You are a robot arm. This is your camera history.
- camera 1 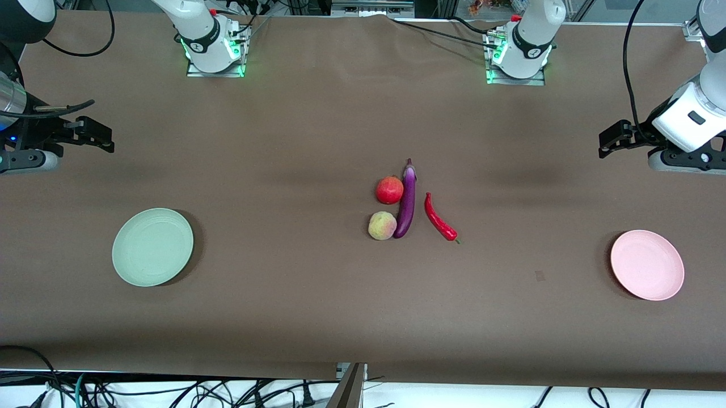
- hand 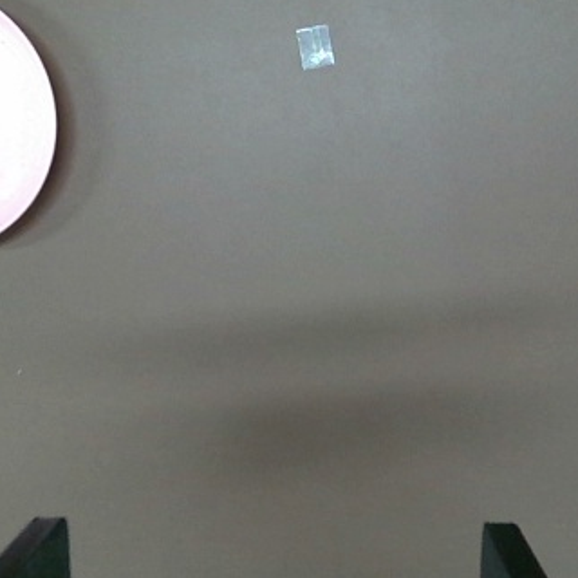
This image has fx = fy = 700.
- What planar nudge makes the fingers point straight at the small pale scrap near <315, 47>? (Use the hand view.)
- Jog 5 millimetres to the right and 198 millimetres up.
